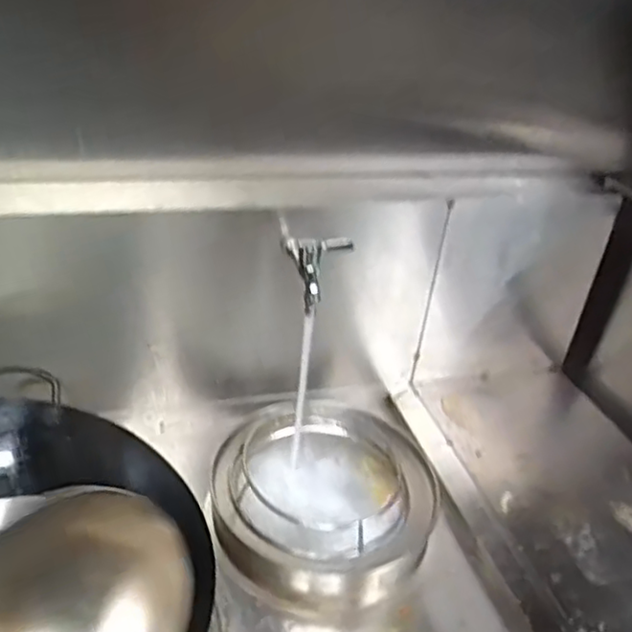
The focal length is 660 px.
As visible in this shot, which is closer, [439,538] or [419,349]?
[439,538]

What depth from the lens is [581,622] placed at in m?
0.803

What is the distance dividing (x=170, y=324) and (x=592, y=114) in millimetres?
912

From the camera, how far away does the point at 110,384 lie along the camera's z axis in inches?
45.48

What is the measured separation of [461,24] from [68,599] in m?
1.536

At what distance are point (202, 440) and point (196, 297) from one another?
0.805ft

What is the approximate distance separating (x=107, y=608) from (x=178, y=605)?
3.9cm

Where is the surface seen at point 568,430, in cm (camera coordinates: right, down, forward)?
(41.1, 18.7, 110.0)

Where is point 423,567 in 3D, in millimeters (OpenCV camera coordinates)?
(144, 338, 899)

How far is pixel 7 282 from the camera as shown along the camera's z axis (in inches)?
43.94

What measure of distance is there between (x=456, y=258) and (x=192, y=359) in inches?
18.99

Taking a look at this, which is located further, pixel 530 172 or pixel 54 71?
pixel 530 172

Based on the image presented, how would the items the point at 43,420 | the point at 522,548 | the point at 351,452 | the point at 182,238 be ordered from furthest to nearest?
the point at 182,238, the point at 351,452, the point at 522,548, the point at 43,420

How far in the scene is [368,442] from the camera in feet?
3.311

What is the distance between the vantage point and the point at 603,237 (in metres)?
1.102

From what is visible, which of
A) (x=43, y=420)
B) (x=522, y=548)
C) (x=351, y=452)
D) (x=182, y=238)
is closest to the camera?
(x=43, y=420)

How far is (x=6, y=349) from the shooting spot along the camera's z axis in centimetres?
112.7

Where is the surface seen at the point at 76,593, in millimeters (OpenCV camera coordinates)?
(-127, 146, 344)

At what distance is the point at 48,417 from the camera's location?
2.632ft

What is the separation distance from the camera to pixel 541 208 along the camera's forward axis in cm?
115.5

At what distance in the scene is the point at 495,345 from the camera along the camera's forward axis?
49.17 inches

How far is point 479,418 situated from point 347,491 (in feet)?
0.954
